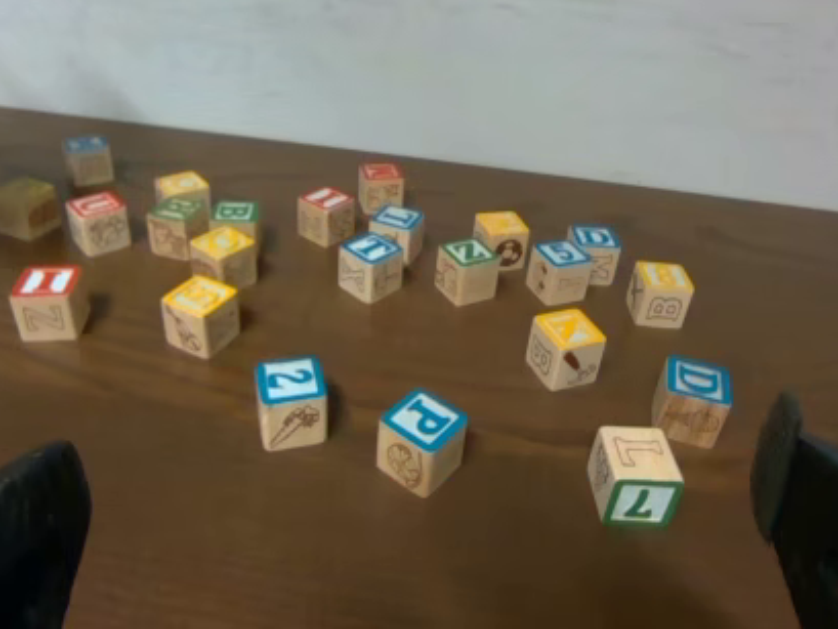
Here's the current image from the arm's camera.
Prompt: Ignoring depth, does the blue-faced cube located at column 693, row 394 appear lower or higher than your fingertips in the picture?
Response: higher

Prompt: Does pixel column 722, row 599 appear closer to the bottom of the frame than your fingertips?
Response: yes

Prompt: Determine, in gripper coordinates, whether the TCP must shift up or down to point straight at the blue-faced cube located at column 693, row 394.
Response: down

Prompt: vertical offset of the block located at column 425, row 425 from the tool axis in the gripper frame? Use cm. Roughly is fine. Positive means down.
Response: 12

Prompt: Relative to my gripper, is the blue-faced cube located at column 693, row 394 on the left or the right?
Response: right

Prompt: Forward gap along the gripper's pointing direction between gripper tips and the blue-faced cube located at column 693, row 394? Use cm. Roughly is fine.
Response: 20

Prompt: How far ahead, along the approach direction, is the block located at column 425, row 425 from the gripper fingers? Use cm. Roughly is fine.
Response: 16

